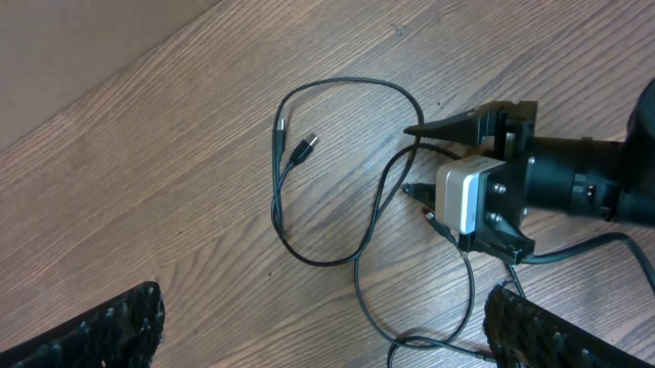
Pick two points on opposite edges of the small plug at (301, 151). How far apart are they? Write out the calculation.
Real size ≈ 4.1 cm
Opposite edges: (293, 162), (315, 135)
Size in the image = √((315 - 293)² + (162 - 135)²) = 35 px
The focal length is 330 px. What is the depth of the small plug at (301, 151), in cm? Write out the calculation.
Depth = focal length · real size / size in the image = 330 · 4.1 / 35 = 38.7 cm
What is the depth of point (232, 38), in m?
0.41
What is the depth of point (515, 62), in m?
0.35
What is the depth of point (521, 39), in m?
0.36
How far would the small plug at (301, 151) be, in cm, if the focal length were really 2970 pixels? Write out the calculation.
Depth = focal length · real size / size in the image = 2970 · 4.1 / 35 = 347.9 cm
